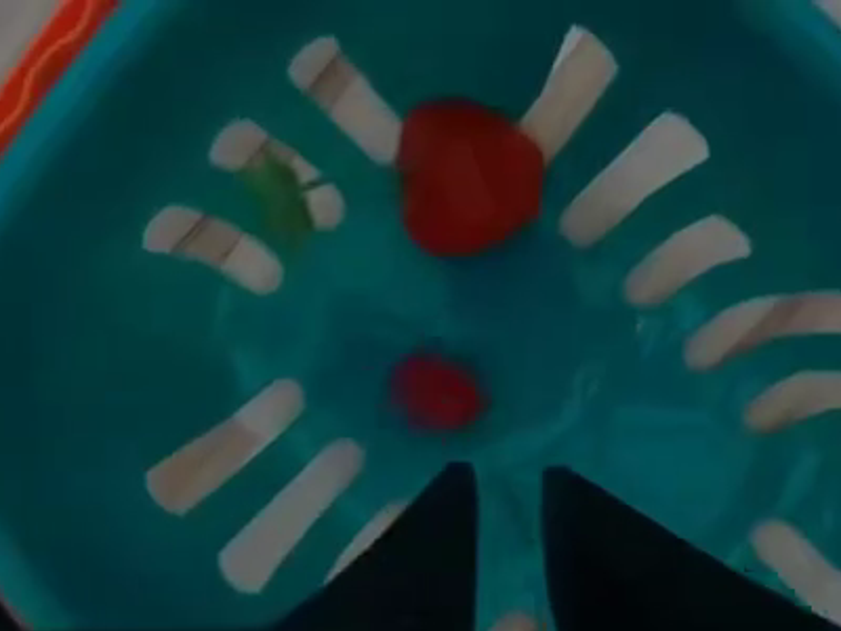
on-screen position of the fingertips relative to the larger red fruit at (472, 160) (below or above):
below
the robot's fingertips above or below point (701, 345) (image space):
below
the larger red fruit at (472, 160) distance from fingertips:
11 centimetres
